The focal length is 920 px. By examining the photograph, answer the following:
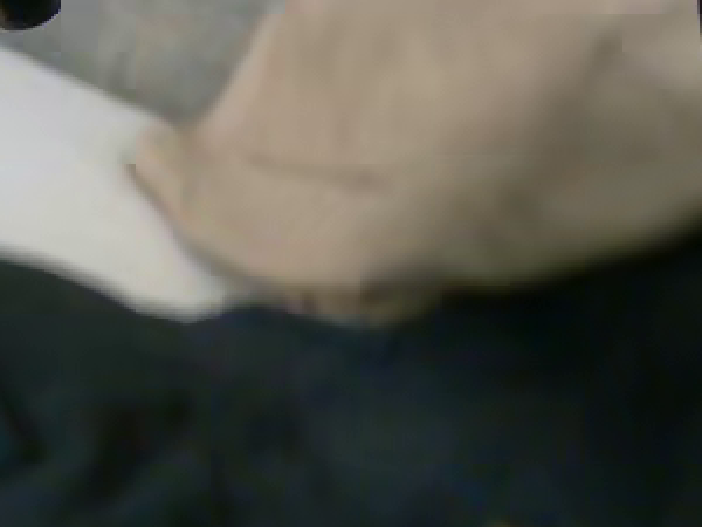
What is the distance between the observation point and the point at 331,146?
1.247 feet

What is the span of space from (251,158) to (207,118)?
0.183 ft

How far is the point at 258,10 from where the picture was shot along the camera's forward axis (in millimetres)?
583

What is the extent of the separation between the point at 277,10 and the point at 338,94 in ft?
0.260

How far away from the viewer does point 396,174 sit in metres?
0.344

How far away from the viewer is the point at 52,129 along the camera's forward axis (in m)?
0.488

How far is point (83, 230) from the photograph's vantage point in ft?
1.355

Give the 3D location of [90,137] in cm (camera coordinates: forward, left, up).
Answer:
(50.1, 14.5, 7.0)

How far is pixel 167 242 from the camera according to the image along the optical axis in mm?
429

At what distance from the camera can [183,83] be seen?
0.591 metres

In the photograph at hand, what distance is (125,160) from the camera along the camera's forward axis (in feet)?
1.597

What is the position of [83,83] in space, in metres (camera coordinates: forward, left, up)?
(0.575, 0.170, 0.114)

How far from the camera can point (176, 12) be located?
571 millimetres

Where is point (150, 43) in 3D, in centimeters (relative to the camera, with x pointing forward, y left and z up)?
(57.5, 12.7, 13.9)
